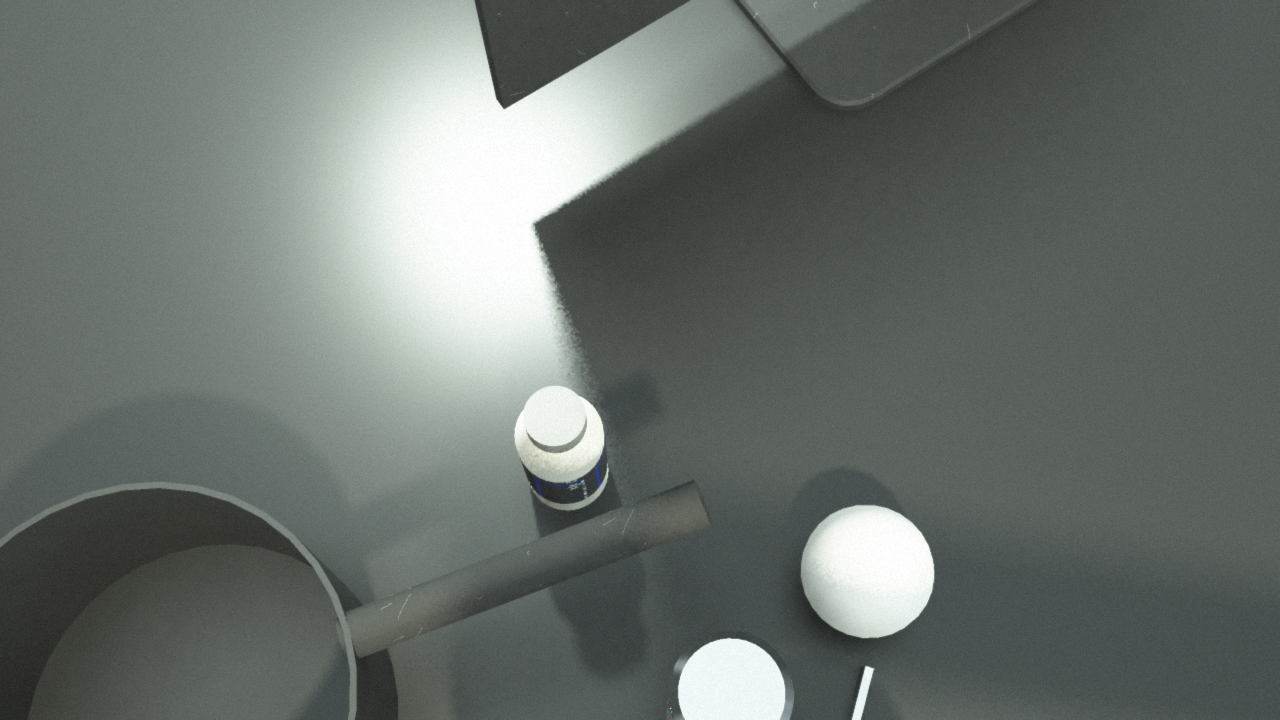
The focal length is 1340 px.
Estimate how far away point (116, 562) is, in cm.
69.3
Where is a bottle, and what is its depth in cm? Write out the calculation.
Location: (562, 448)
Edges: (521, 461), (603, 434)
Apparent span = sqrt((603 - 521)^2 + (461 - 434)^2) = 86 px
Physical span: about 4.3 cm
Distance from the camera = focal length * physical span / apparent span = 1340 * 4.3 / 86 = 67.0 cm
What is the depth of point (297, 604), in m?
0.707
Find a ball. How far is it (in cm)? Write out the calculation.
Location: (867, 571)
Edges: (801, 571), (933, 571)
Apparent span = 933 - 801 = 132 px
Physical span: about 6.5 cm
Distance from the camera = focal length * physical span / apparent span = 1340 * 6.5 / 132 = 66.0 cm
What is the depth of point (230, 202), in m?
0.791
